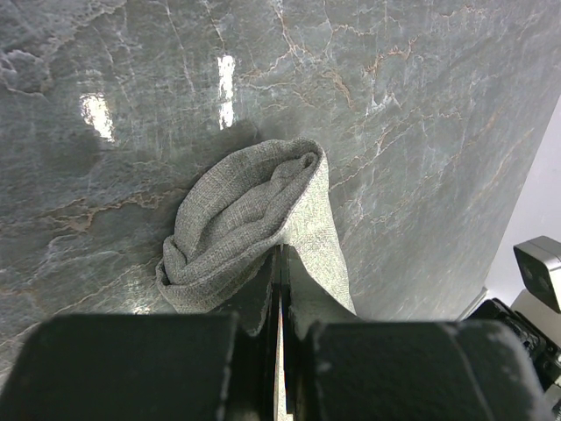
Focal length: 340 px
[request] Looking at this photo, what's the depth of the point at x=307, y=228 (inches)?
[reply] 6 inches
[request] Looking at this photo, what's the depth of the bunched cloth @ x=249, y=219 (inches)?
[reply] 5 inches
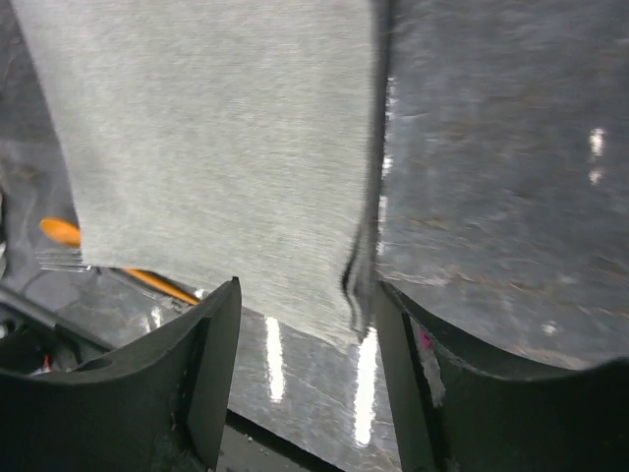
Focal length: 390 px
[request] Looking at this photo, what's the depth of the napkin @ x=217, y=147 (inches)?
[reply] 9 inches
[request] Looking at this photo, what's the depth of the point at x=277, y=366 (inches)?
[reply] 11 inches
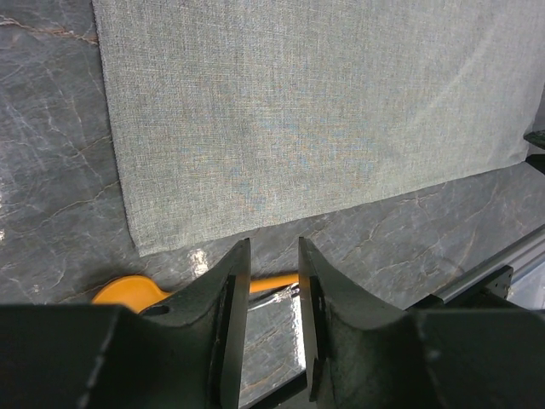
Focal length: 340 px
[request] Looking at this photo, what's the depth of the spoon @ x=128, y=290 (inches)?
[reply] 8 inches
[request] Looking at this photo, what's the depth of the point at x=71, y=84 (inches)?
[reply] 6 inches
